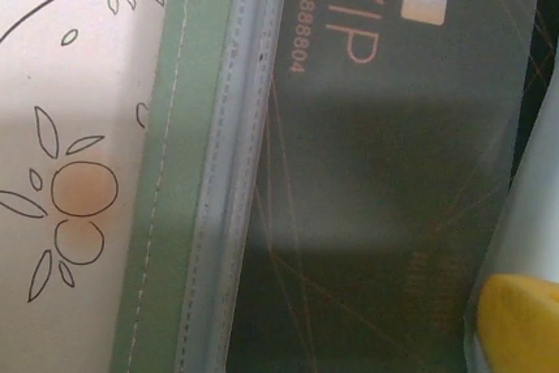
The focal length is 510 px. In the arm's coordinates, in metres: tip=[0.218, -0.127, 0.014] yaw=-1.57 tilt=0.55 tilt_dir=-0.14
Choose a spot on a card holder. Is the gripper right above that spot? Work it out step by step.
Card holder: pixel (163, 196)
Where the gripper would land: (222, 302)
Error right in the image: about -0.011 m
Error up in the image: about 0.020 m
Image right, in the arm's axes = (cos(yaw), sin(yaw)) = (cos(-1.57), sin(-1.57)) = (0.001, -1.000)
Image up, in the arm's axes = (-sin(yaw), cos(yaw)) = (1.000, 0.001)
Move = error right * image right + error up * image up = -0.011 * (0.001, -1.000) + 0.020 * (1.000, 0.001) = (0.020, 0.011) m
New position = tip + move = (0.218, -0.127) + (0.020, 0.011) = (0.238, -0.116) m
Length of the move = sqrt(0.020^2 + 0.011^2) = 0.023 m
Lined up (within 0.02 m)? 0.023 >= 0.02, so no
